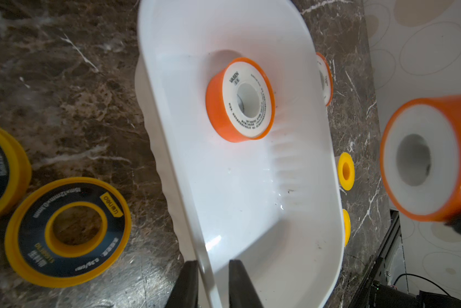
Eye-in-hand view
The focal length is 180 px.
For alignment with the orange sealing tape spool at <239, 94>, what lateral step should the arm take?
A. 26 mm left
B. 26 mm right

B

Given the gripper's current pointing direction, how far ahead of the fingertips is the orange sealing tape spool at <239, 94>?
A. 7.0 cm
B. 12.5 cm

B

